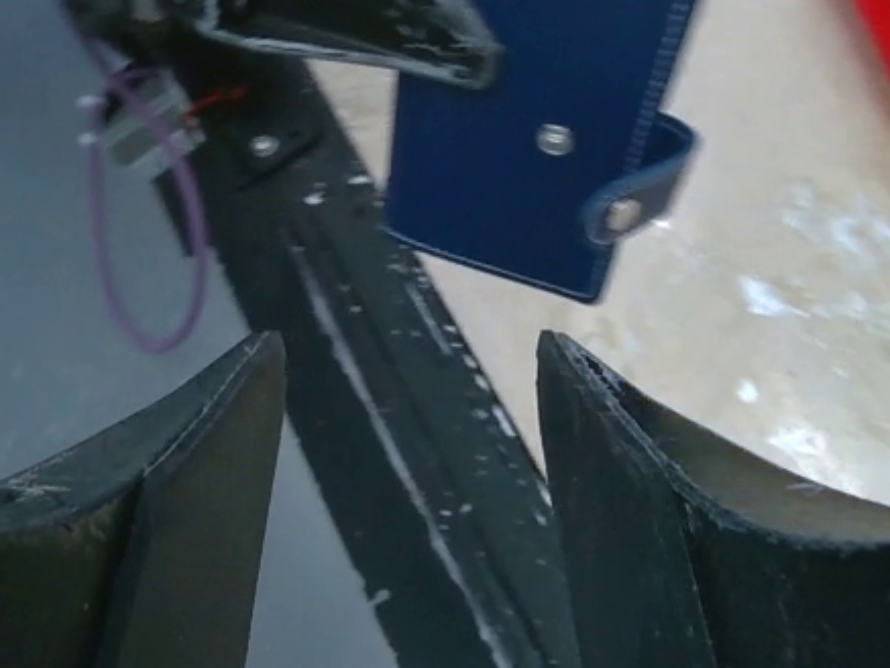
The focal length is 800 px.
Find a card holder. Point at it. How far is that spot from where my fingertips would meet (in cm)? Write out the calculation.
Where the fingertips would meet: at (407, 349), depth ≈ 14.9 cm
Card holder: at (524, 178), depth ≈ 23.2 cm
Forward = object depth - fingertip depth = 23.2 - 14.9 = 8.3 cm
Right of the fingertips ≈ 3.3 cm
Down from the fingertips ≈ -3.9 cm
Total distance = sqrt(forward^2 + right^2 + down^2) = sqrt(8.3^2 + 3.3^2 + (-3.9)^2) = 9.7 cm
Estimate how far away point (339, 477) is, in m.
0.440
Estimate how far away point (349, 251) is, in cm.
47.5
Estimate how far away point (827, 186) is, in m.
0.399
